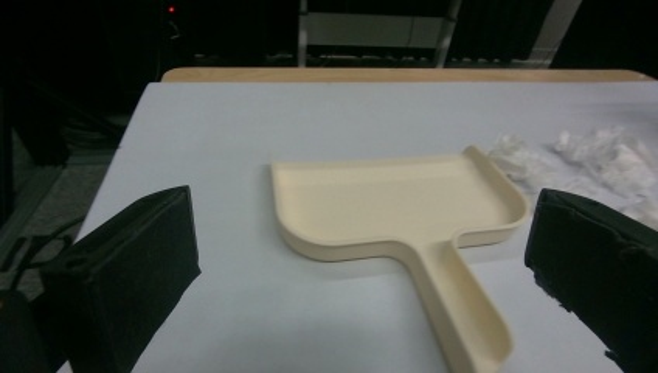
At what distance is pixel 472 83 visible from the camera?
0.447 metres

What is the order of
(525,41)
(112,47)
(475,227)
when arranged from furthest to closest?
1. (525,41)
2. (112,47)
3. (475,227)

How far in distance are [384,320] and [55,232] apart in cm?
115.6

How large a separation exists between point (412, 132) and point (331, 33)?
154.8 centimetres

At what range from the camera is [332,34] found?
1.708 meters

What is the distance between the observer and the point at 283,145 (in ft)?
0.975

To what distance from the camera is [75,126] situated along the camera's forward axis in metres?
1.204

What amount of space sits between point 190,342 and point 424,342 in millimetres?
116

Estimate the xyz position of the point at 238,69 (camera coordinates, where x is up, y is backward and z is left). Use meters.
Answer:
(0.164, -0.469, 0.127)

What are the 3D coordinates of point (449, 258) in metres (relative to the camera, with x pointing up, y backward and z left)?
(-0.043, -0.204, -0.073)

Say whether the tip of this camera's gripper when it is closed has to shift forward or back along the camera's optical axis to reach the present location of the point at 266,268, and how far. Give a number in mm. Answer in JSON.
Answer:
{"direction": "forward", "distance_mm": 85}

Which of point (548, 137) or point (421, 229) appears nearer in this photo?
point (421, 229)

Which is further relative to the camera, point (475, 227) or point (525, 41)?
point (525, 41)

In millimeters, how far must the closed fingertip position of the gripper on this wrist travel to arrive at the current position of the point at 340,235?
109

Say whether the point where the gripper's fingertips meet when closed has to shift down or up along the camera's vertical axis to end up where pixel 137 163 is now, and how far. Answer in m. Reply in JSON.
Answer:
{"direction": "up", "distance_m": 0.025}

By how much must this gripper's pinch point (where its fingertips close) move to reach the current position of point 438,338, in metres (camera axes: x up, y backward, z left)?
(-0.070, -0.059, -0.047)

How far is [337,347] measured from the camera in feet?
0.542

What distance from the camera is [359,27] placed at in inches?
66.85

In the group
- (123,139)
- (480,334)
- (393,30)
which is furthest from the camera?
(393,30)

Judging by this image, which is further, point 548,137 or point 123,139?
point 548,137

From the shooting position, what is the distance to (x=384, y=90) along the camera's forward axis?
40.2 centimetres

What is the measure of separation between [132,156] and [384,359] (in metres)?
0.240

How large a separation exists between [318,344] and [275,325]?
0.024m

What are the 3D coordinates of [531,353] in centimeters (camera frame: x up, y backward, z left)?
(-8.4, -16.9, -10.2)

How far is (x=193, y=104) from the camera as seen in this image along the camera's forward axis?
0.339 m

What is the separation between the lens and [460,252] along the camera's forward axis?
0.217 metres

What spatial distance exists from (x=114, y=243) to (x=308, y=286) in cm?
14.0
